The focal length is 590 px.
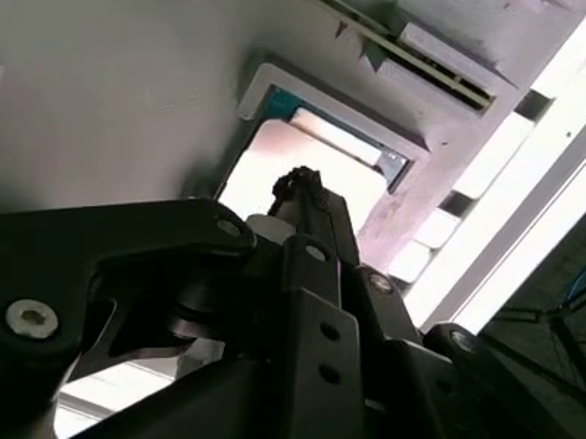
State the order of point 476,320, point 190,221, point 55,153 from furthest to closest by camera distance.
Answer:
point 476,320 → point 55,153 → point 190,221

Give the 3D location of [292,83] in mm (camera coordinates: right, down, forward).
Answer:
(0, -38, 165)

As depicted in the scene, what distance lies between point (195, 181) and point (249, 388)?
119mm

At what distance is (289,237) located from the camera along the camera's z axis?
0.412ft

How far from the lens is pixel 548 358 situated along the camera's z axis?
1235 mm

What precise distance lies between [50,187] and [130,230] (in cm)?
10.8

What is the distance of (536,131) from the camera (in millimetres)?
193

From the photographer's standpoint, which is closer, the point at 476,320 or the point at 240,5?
the point at 240,5

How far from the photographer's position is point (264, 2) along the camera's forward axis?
0.547 ft

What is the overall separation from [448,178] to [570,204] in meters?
0.047

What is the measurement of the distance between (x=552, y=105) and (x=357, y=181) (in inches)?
2.69

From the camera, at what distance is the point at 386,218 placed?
200 mm

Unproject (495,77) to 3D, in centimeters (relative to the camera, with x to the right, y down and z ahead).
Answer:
(5.2, -3.6, 15.3)

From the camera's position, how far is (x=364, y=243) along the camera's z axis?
0.205 m

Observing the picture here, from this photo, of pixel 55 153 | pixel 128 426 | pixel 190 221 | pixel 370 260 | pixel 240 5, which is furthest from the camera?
pixel 370 260

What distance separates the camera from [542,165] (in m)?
0.199

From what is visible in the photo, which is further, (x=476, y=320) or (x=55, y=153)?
(x=476, y=320)

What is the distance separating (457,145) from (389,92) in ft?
0.095

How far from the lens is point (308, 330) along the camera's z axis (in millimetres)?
93

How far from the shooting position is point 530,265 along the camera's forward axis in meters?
0.219

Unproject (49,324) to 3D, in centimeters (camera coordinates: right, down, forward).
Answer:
(-3.2, 1.4, 7.4)

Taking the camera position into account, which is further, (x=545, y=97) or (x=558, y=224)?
(x=558, y=224)
